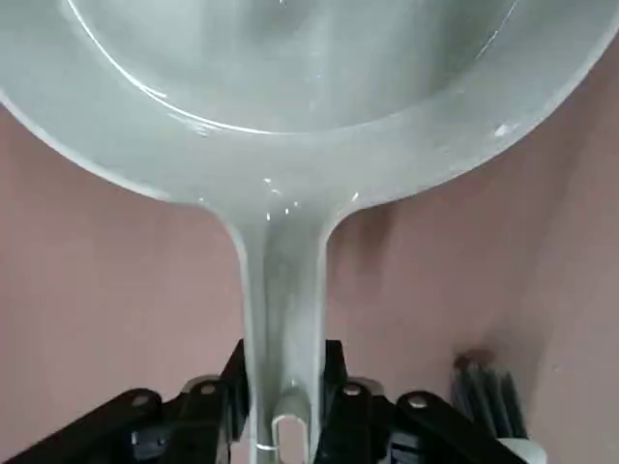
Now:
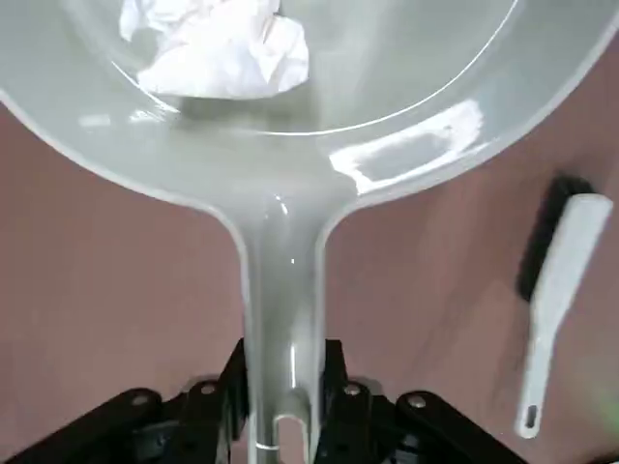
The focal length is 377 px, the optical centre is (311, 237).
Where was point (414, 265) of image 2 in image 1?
out of view
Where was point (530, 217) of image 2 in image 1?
hidden
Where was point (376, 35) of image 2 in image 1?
out of view
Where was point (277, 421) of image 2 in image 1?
moved
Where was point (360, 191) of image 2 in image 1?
moved
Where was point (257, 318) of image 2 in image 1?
moved
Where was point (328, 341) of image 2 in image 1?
on the gripper
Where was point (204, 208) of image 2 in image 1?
moved
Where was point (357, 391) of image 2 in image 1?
on the gripper
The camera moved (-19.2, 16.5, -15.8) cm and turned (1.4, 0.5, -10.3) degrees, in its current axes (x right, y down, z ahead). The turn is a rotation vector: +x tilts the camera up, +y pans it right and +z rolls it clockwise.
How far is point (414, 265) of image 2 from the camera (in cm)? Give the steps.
Match in image 1: out of view, so can't triangulate
Depth: about 45.1 cm
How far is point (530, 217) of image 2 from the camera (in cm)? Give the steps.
Match in image 1: hidden, so can't triangulate
Depth: about 41.0 cm
